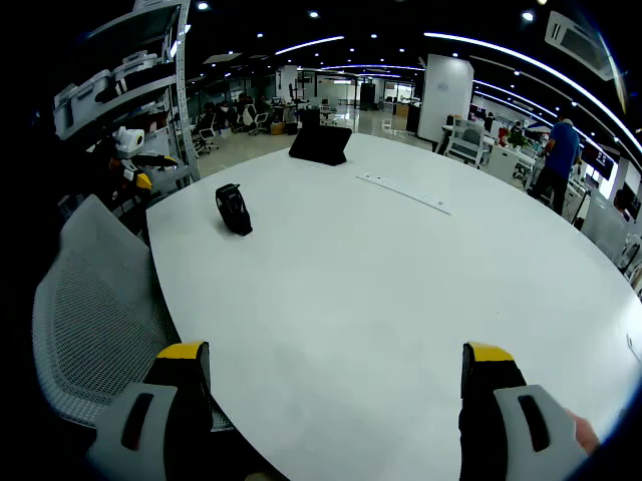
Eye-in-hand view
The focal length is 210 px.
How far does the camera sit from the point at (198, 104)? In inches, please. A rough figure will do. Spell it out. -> one hundred fifty-nine inches
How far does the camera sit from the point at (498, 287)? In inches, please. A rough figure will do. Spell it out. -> twelve inches
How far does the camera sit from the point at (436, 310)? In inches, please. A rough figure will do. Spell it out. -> eleven inches
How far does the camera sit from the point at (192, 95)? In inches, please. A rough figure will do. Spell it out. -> one hundred forty-eight inches
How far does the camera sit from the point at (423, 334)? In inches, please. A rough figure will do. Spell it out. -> ten inches
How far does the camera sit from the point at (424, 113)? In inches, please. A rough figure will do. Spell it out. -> one hundred seventy-six inches
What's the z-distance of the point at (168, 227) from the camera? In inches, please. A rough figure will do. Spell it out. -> seventeen inches
